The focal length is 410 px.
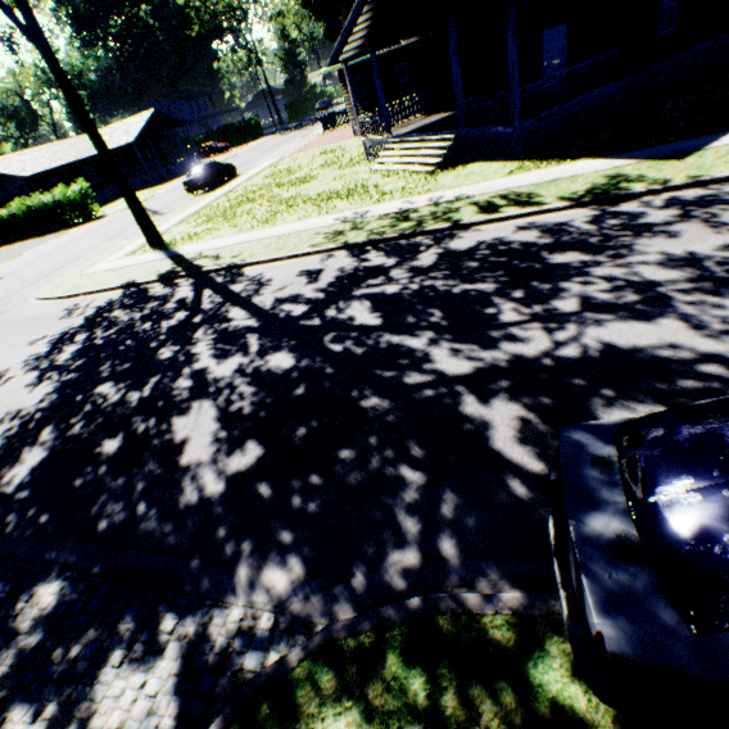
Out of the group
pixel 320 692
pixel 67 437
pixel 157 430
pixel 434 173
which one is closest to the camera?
pixel 320 692

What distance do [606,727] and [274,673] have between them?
2.40m

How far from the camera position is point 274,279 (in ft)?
36.3

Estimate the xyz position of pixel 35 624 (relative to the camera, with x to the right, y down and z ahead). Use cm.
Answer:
(-356, 280, 442)

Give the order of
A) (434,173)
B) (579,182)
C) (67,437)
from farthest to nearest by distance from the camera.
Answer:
(434,173) → (579,182) → (67,437)

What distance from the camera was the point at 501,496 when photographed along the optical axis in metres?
4.27

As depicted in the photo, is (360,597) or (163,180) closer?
(360,597)

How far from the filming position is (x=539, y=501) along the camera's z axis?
4.12 meters

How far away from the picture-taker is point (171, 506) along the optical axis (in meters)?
5.31

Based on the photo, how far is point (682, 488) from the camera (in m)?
2.51

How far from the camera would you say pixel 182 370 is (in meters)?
8.22

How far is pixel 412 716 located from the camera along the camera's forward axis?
117 inches

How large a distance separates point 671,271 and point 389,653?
22.4 feet

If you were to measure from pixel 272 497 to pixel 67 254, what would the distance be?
25.5 m

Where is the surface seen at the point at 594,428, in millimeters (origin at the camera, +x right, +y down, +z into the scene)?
(1785, 489, 3239)

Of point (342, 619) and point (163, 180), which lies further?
point (163, 180)

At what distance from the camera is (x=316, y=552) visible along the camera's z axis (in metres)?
4.26

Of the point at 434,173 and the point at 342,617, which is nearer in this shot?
the point at 342,617

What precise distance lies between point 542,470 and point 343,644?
2.55 m

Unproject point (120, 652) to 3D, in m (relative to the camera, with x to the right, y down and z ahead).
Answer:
(-2.35, 2.75, 3.94)

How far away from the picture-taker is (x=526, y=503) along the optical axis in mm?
4132

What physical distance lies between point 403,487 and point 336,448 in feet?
3.68

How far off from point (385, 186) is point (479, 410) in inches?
515
